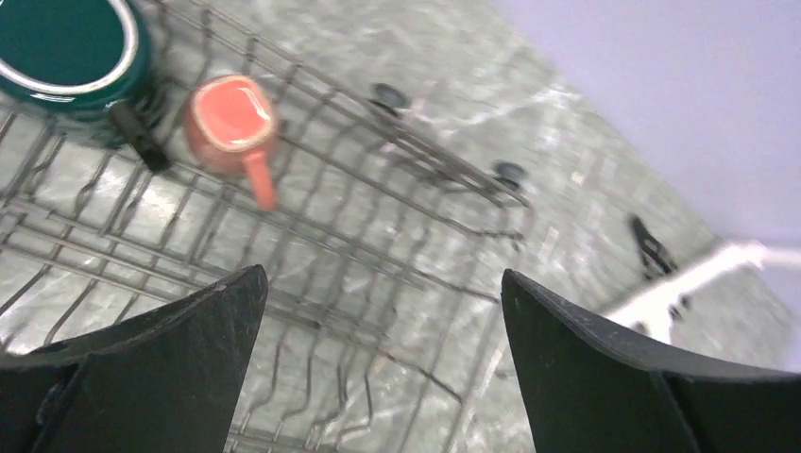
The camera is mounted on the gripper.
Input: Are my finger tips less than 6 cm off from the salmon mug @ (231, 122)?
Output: no
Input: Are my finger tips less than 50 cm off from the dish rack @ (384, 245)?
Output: yes
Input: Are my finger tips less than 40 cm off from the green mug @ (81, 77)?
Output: yes
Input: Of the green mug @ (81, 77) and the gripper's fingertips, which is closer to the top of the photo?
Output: the green mug @ (81, 77)
